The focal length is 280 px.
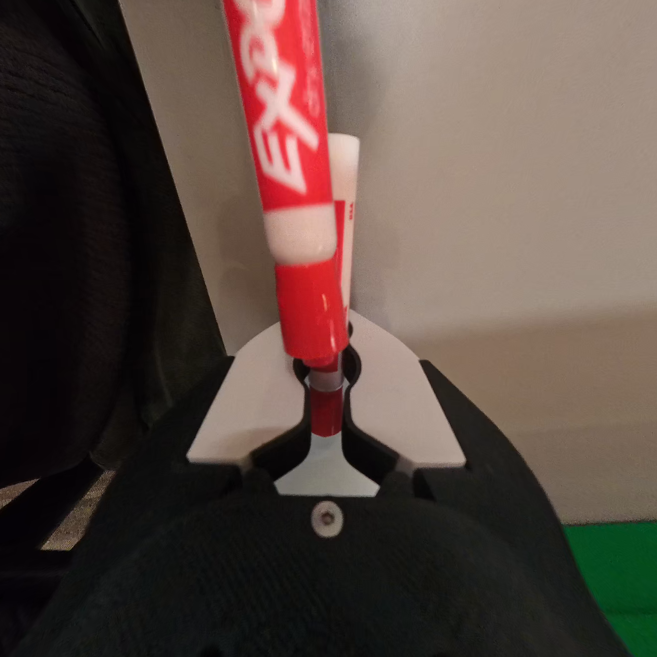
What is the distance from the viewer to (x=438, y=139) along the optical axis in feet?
0.444

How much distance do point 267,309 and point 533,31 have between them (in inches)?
7.08

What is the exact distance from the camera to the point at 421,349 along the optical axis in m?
0.162

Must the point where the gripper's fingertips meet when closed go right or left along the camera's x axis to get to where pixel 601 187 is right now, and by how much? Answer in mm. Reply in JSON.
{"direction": "right", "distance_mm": 135}

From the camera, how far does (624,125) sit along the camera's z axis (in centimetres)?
12.9

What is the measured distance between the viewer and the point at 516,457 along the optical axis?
0.066 meters

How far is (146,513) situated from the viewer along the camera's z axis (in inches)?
2.13

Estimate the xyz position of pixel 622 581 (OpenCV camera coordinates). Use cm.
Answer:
(15.6, 13.4, 14.6)

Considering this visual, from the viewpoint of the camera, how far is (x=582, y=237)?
14.2cm

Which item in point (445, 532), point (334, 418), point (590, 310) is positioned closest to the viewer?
point (445, 532)

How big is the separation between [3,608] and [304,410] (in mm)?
222

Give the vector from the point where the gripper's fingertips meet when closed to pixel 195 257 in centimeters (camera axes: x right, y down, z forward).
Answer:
(-9.9, -4.6, 5.9)

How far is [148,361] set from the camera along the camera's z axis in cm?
22.8

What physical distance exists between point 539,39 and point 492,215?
0.243ft

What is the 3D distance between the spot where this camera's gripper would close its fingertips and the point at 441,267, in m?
0.067

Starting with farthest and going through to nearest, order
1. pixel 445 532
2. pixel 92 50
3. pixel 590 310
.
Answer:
1. pixel 92 50
2. pixel 590 310
3. pixel 445 532

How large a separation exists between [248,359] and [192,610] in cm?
6.3

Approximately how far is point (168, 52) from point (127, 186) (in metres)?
0.085

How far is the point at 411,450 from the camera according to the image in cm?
6.7

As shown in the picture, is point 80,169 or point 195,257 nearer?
point 80,169

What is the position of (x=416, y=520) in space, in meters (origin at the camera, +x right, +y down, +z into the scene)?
(0.016, 0.035, 0.051)

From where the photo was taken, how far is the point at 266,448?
6.6cm

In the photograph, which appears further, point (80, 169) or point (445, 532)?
point (80, 169)

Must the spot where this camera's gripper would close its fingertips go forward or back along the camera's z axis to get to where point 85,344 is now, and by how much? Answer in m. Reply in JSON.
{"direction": "forward", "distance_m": 0.042}

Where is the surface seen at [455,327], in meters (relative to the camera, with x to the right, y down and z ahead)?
(0.073, 0.000, 0.157)

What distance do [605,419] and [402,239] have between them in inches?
6.42

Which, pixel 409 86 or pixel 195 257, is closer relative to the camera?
pixel 409 86
